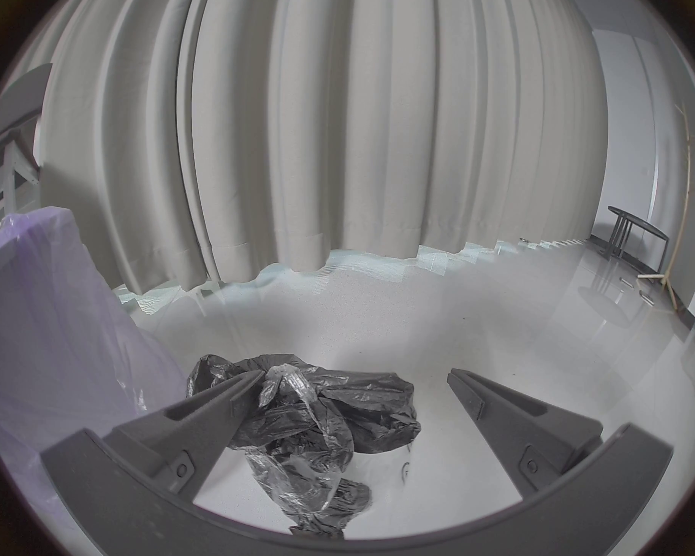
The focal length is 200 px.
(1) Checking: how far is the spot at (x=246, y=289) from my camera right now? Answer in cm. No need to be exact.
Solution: 41 centimeters.
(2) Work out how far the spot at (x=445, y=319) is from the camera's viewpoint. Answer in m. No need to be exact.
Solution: 0.34 meters, roughly.
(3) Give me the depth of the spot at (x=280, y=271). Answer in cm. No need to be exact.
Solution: Its depth is about 48 centimeters.
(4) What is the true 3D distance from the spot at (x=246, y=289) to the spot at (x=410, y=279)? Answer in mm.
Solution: About 384 millimeters.
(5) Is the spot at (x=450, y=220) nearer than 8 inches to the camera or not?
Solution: No.
